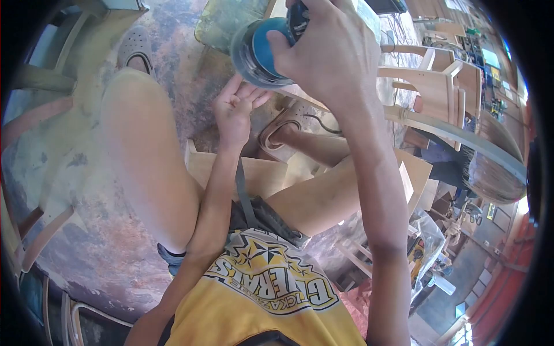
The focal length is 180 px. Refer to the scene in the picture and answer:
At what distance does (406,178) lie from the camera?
52.8cm

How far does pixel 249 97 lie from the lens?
27.6 centimetres

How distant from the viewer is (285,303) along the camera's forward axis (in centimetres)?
20.0

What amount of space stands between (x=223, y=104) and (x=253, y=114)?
41.0 centimetres

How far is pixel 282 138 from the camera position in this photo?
639 mm

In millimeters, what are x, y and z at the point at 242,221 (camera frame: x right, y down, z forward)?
(-63, 92, 403)

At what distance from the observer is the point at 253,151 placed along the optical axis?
0.691m

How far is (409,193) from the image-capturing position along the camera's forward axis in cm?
62.8

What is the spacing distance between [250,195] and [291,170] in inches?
13.76

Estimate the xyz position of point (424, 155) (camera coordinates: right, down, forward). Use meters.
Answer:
(1.725, -0.293, 1.411)

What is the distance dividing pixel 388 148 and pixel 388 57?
134.6cm

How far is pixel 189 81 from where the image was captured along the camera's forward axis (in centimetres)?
47.7

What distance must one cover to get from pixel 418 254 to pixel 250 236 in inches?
69.44

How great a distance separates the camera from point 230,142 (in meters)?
0.269

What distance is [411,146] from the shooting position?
1362 mm

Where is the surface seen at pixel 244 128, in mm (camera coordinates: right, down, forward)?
(-37, -79, 256)
